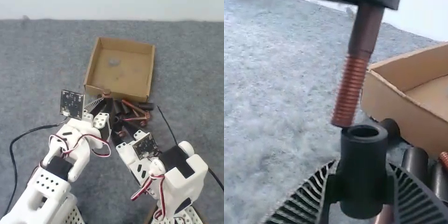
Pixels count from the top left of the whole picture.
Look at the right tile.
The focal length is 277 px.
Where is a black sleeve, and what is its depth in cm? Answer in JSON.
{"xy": [363, 152], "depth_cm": 10.1}
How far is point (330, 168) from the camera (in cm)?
11.2
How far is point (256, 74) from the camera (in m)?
0.289
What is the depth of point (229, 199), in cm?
17.0
